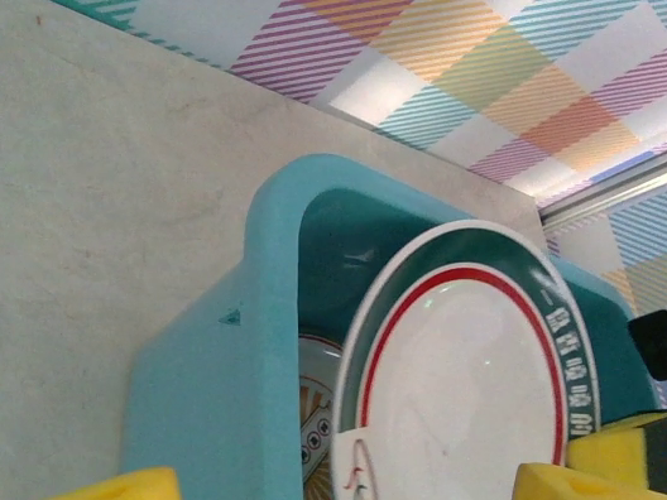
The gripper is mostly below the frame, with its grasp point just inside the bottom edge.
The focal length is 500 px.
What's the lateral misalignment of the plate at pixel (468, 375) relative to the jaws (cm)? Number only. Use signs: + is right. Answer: +5.9
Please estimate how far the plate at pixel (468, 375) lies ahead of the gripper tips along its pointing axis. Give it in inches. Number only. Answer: 5.1
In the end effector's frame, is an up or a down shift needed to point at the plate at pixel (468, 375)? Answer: down
